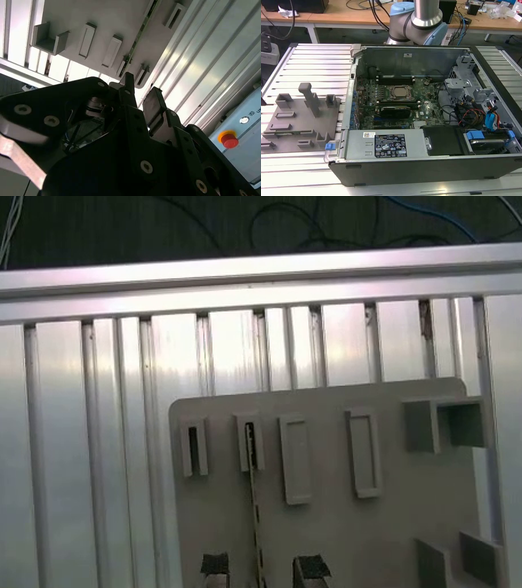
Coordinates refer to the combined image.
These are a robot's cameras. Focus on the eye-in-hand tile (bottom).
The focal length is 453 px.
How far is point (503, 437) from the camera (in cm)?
32.1
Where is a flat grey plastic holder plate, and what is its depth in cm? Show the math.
Location: (396, 515)
Edge pixels: (179, 538), (476, 512)
Span in pixels = √((476 − 179)² + (538 − 512)²) = 298 px
True span ≈ 20.6 cm
Distance from the camera = focal length × true span / span in pixels = 453 × 20.6 / 298 = 31.3 cm
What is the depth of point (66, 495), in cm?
30.8
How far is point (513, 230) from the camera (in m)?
1.196
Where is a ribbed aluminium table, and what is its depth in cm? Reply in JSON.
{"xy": [65, 463], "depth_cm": 30.9}
